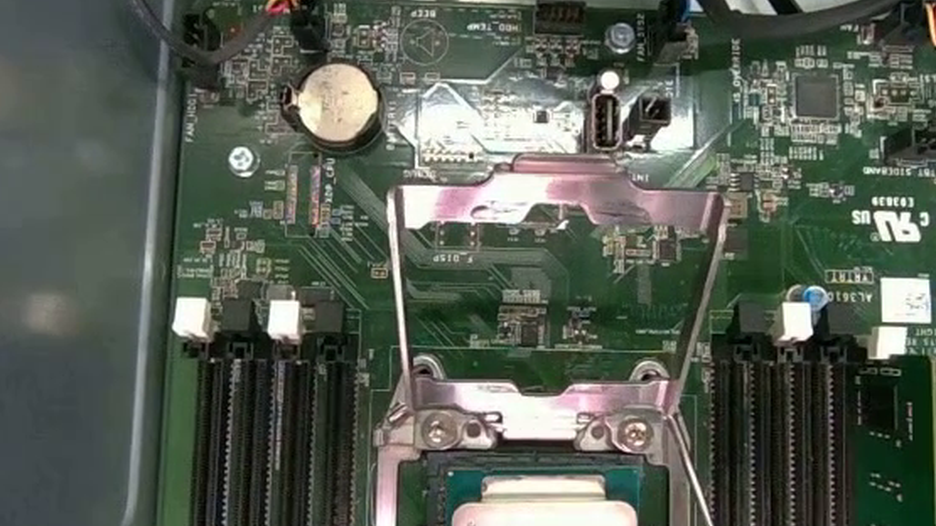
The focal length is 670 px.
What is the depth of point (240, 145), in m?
0.17
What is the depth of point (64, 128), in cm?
12.5
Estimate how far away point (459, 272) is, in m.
0.17
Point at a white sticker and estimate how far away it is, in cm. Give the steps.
Position in the image: (903, 297)
Edges: (881, 300), (930, 300)
Apparent size = 930 - 881 = 49 px
Physical size: about 1.3 cm
Distance from the camera = focal length * physical size / apparent size = 670 * 1.3 / 49 = 17.8 cm
